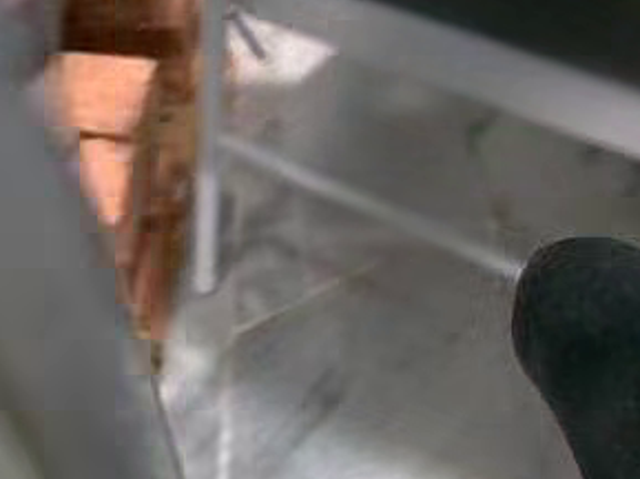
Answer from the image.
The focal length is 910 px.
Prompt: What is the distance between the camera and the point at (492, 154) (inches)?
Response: Looks like 38.1 in.

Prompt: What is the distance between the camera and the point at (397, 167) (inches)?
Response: Looks like 38.0 in.

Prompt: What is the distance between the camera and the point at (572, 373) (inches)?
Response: Looks like 3.7 in.

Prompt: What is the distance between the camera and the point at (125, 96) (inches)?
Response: Looks like 30.9 in.

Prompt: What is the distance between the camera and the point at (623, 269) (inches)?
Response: Looks like 3.6 in.

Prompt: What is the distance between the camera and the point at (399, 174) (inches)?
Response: Looks like 37.8 in.

